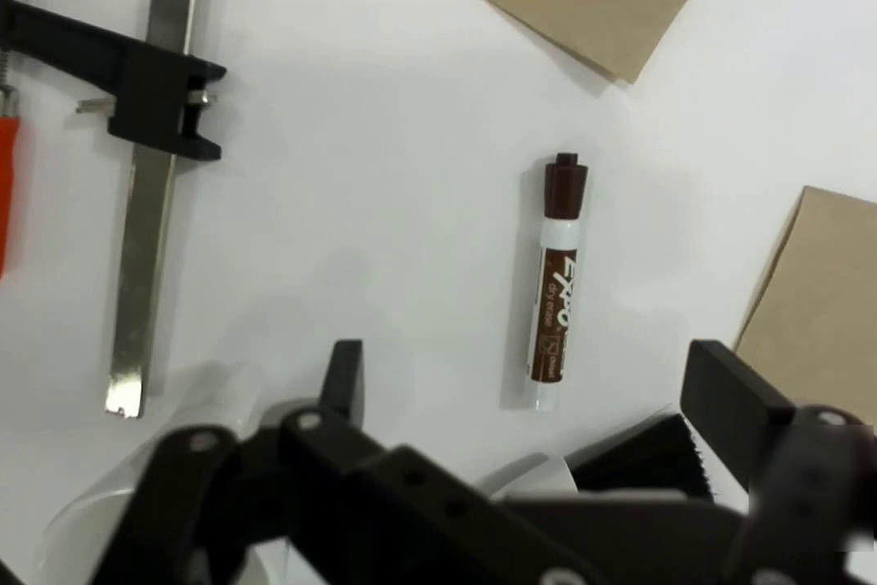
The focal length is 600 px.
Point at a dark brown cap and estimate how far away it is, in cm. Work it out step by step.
Pixel: (565, 173)
Edges: (563, 218), (568, 154)
Size in pixels = √((568 - 563)² + (218 - 154)²) = 64 px
Physical size ≈ 2.8 cm
Distance = focal length × physical size / size in pixels = 600 × 2.8 / 64 = 26.2 cm
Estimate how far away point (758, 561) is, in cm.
7.2
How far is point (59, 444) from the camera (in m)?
0.305
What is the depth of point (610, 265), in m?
0.286
